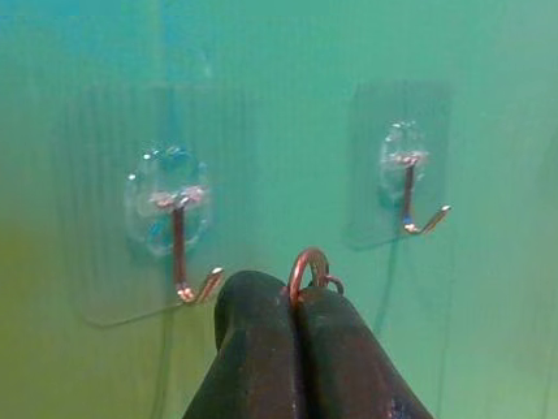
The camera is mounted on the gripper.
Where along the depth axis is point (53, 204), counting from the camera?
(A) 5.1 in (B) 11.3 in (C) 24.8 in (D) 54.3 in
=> A
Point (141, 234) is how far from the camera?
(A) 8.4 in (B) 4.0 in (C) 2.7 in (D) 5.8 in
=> D
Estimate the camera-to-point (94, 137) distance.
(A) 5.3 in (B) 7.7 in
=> A
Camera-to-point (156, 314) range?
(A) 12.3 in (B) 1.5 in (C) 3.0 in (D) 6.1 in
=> D
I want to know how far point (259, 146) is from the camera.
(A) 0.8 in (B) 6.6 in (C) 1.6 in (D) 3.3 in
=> B
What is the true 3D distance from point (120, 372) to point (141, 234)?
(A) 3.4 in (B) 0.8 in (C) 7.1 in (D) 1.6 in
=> D
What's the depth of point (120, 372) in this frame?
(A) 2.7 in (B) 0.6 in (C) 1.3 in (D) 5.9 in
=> D
